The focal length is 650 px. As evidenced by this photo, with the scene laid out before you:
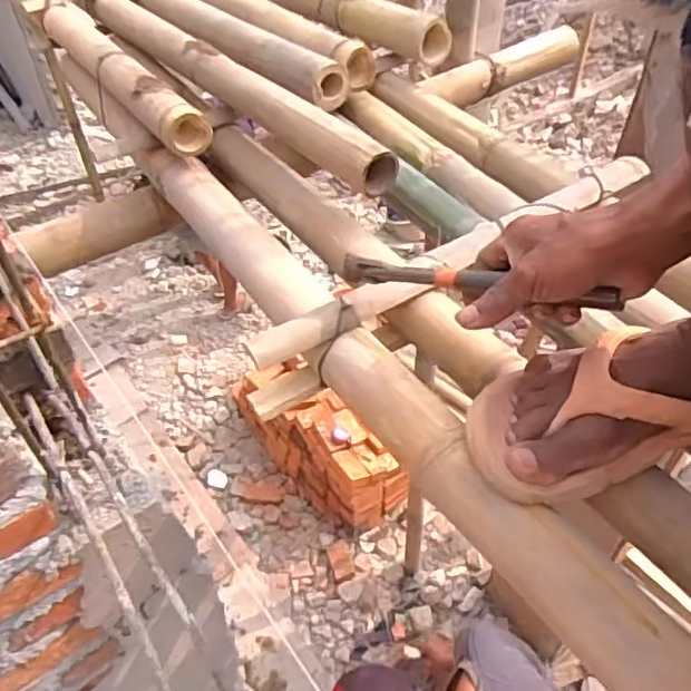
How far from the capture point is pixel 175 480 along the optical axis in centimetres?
262.4

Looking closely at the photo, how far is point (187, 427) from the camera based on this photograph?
286.3 centimetres

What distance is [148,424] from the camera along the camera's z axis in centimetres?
282.3

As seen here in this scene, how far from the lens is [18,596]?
1.897 ft

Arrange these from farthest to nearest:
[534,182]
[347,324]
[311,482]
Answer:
[311,482]
[534,182]
[347,324]

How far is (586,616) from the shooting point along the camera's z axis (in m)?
0.412

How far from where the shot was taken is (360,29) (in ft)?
3.067

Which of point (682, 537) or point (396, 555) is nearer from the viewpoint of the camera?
point (682, 537)

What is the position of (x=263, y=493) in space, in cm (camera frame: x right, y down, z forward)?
(-33.6, 60.5, 268.2)

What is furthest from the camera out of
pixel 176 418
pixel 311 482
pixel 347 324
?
pixel 176 418

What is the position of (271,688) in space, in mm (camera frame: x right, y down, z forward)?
(-244, 1129, 2155)

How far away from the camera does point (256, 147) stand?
77.8 centimetres

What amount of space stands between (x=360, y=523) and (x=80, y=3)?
1.988 meters

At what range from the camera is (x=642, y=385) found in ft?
1.449

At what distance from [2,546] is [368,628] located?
2021 mm

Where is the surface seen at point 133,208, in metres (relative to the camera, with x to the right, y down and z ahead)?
(-0.264, -0.170, 0.813)

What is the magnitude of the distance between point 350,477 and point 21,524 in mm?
1801

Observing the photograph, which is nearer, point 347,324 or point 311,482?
point 347,324

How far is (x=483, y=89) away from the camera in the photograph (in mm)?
1018

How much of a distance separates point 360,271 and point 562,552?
0.261m

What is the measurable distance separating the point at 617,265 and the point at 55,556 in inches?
20.37

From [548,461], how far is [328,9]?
0.783 metres
